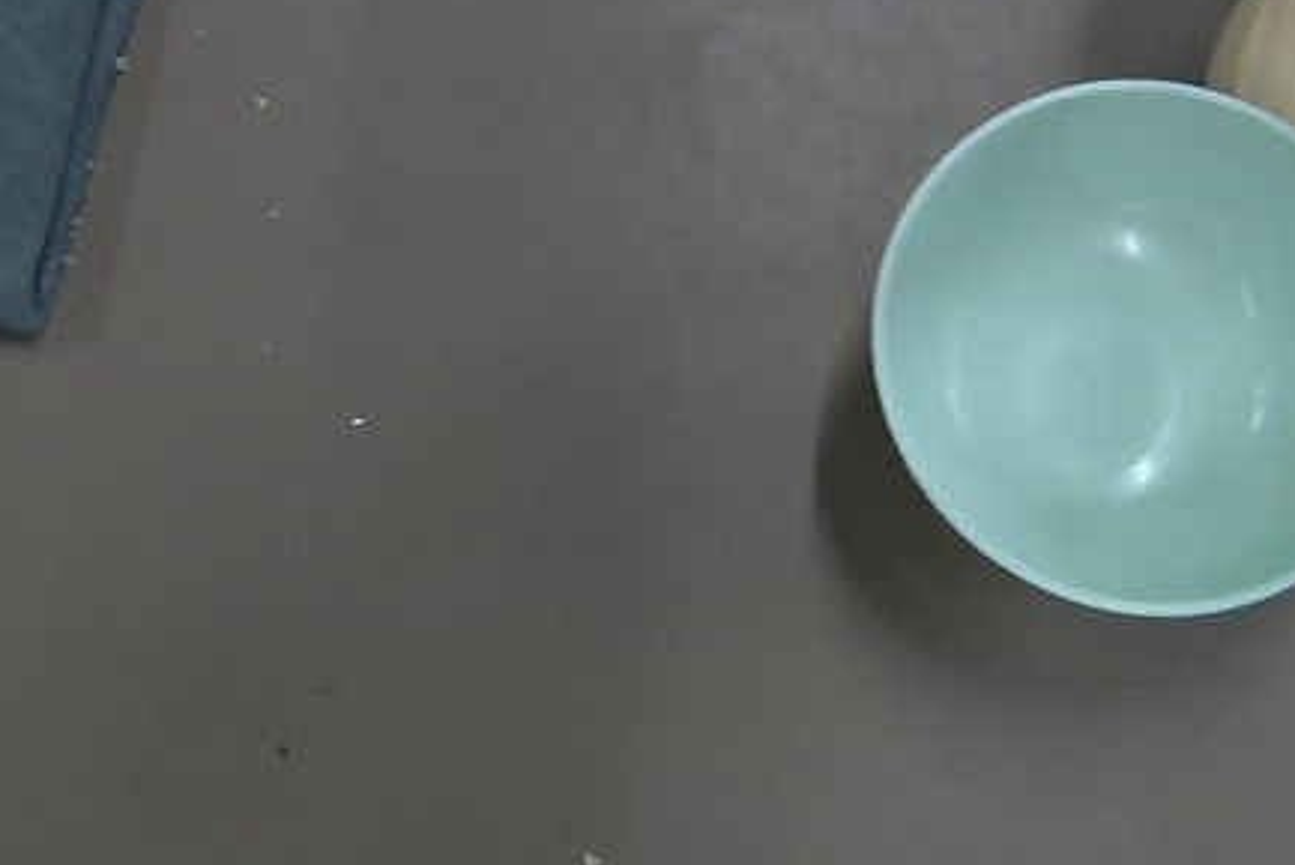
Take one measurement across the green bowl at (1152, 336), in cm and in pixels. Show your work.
True size ≈ 13.4 cm
Edge pixels: (1033, 582), (1267, 113)
Size in pixels = √((1267 - 1033)² + (582 - 113)²) = 524 px
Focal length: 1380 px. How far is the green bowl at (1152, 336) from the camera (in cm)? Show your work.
Depth = focal length · true size / size in pixels = 1380 · 13.4 / 524 = 35.3 cm
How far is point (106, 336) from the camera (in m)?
0.402
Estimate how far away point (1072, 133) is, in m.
0.359
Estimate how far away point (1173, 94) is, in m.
0.351
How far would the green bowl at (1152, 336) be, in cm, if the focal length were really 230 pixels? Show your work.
Depth = focal length · true size / size in pixels = 230 · 13.4 / 524 = 5.9 cm
